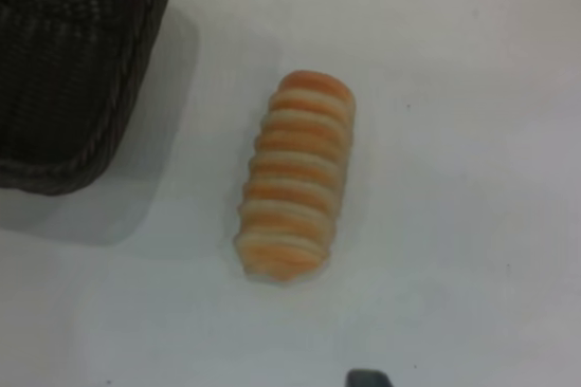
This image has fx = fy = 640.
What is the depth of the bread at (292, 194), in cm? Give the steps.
True size ~ 14.2 cm
Opposite edges: (275, 278), (319, 73)
Apparent size = sqrt((319 - 275)**2 + (278 - 73)**2) = 210 px
Depth = focal length * true size / apparent size = 640 * 14.2 / 210 = 43.3 cm
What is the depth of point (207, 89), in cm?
47.5
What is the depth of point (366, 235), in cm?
43.2
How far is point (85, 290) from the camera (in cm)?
42.8
